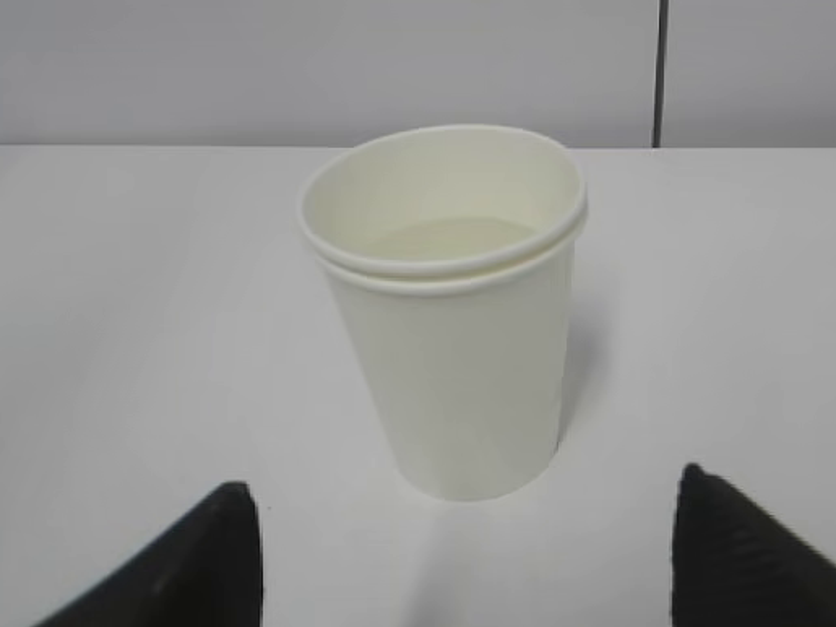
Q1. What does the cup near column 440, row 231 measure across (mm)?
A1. ~58 millimeters

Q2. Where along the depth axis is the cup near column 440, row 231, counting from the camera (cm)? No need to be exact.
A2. ~24 centimeters

